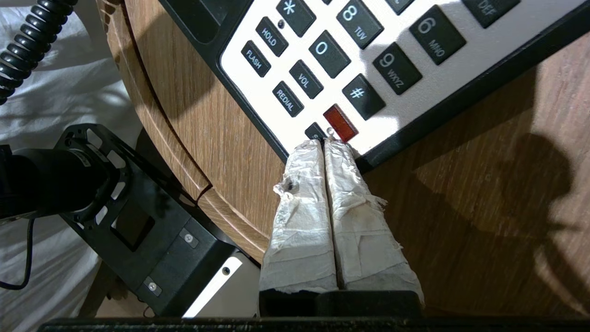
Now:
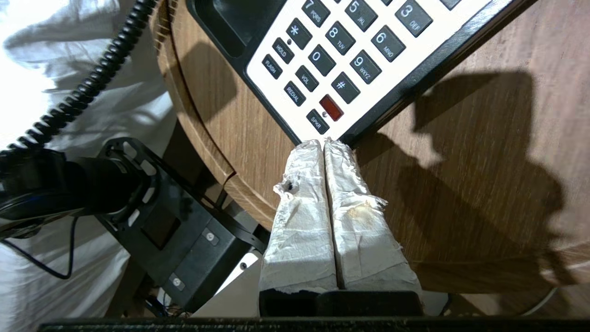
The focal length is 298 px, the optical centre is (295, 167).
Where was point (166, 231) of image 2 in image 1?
[139, 230]
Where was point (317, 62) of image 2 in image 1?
[322, 58]
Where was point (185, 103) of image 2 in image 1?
[145, 96]
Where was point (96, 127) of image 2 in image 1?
[54, 110]
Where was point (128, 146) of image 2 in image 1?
[92, 134]
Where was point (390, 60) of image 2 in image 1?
[437, 61]
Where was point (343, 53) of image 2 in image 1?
[362, 46]
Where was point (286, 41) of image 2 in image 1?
[277, 23]
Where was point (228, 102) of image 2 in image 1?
[200, 97]
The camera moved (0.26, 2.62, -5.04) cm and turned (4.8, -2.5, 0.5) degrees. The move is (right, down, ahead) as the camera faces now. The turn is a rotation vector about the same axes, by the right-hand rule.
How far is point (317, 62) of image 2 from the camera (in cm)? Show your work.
Same point in image 1: (322, 58)
Lens distortion: small
Without the rotation = (322, 58) rotated by (-4.8, 2.5, -0.5) degrees = (333, 85)
Disparity in y = 85 − 62 = 23 px
Pixels from centre = 85 − 167 = -82 px
Depth = (focal length × move down − pixels from centre × move ahead) / disparity = (298 × 2.62 − (-82) × (-5.04)) / 23 = (780.76 − 413.28) / 23 = 367.48 / 23 = 16.0 cm
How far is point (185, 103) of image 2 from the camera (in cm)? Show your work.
Same point in image 1: (145, 96)
Lens distortion: small
Without the rotation = (145, 96) rotated by (-4.8, 2.5, -0.5) degrees = (163, 124)
Disparity in x = 163 − 185 = -22 px
Pixels from centre = 163 − 295 = -132 px
Depth = (focal length × move right − pixels from centre × move ahead) / disparity = (298 × 0.26 − (-132) × (-5.04)) / (-22) = (77.48 − 665.28) / (-22) = -587.8 / (-22) = 26.7 cm
